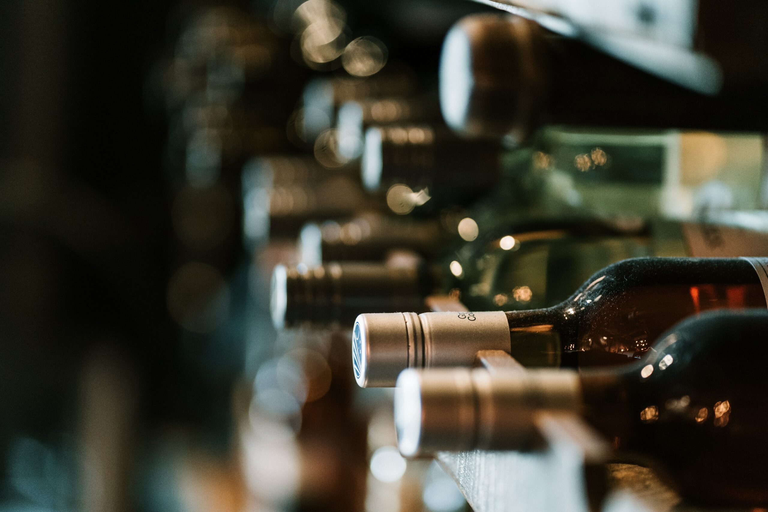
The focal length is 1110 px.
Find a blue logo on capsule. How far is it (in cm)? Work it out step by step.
Location: (356, 351)
Edges: (356, 323), (358, 379)
Span in the image = √((358 − 356)² + (379 − 323)²) = 56 px
True span ≈ 2.1 cm
Distance = focal length × true span / span in the image = 1110 × 2.1 / 56 = 41.6 cm
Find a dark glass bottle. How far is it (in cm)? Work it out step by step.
Location: (449, 276)
Edges: (274, 285), (679, 245)
Span in the image = √((679 − 274)² + (285 − 245)²) = 407 px
True span ≈ 20.5 cm
Distance = focal length × true span / span in the image = 1110 × 20.5 / 407 = 55.9 cm
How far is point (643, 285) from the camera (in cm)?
44.1
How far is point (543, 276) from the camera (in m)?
0.550
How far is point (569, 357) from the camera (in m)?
0.445
